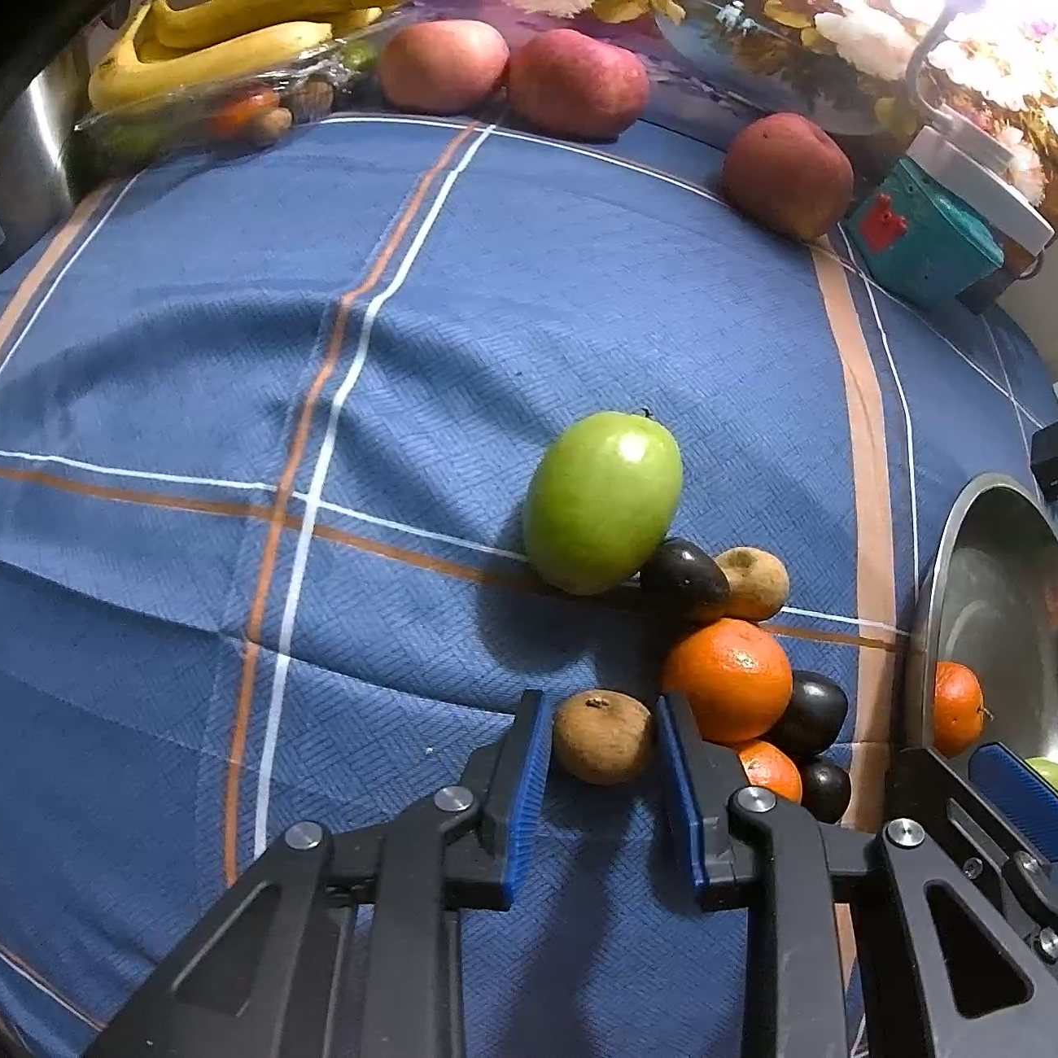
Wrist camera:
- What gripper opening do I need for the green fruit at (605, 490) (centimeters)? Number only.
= 3.7
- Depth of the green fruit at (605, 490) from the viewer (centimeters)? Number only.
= 12.0
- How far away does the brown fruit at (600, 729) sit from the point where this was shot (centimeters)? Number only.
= 11.9
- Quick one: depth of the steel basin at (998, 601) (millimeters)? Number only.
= 223
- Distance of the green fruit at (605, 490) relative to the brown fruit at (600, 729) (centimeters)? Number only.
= 5.8
